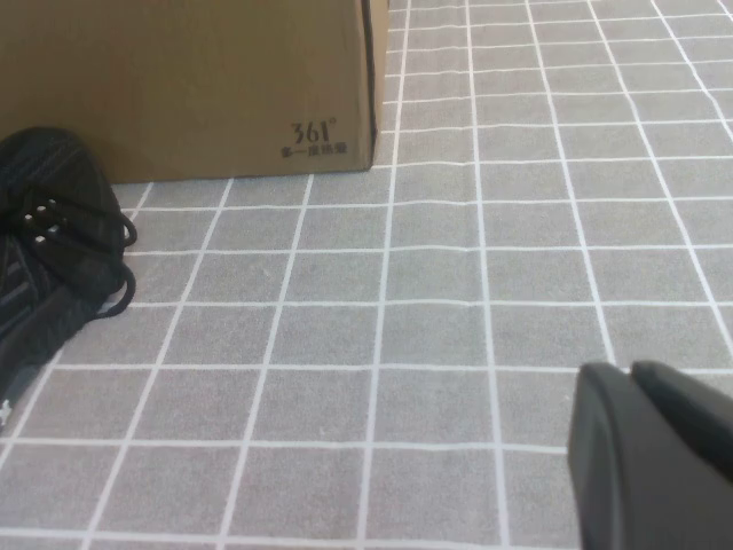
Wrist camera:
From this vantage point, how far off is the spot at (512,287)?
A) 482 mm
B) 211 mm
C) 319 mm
C
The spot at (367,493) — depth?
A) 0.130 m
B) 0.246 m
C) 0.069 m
B
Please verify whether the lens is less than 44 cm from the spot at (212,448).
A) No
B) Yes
B
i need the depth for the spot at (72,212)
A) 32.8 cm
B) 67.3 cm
A
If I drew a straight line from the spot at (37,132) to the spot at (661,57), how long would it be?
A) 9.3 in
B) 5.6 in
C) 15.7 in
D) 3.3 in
C
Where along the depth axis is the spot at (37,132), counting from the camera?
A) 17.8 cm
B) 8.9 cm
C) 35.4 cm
C
